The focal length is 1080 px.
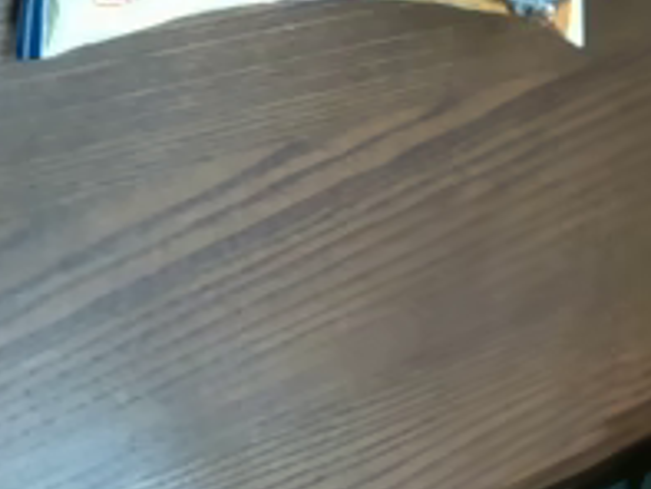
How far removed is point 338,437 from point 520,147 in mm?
154

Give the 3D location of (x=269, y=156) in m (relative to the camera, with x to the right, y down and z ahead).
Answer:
(-0.023, -0.036, 0.439)

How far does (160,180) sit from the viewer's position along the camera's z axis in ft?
1.39

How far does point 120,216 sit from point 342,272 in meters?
0.10

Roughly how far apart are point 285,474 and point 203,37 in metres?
0.19

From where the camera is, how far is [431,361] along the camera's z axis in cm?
49.5

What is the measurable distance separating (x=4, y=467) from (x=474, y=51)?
10.13 inches

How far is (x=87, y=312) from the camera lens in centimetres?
42.4

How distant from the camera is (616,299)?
1.747 ft

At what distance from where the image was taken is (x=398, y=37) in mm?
450

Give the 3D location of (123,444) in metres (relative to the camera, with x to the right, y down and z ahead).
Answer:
(-0.081, 0.080, 0.444)

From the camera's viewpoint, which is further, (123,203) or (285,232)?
(285,232)

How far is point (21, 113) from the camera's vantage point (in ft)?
1.29

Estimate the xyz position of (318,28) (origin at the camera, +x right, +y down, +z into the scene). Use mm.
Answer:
(-3, -89, 433)

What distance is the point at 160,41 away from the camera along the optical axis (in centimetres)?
40.9

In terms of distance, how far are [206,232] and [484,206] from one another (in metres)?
0.13

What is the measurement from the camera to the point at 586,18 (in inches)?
19.13

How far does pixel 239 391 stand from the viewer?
459 millimetres

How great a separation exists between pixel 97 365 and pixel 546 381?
8.64 inches
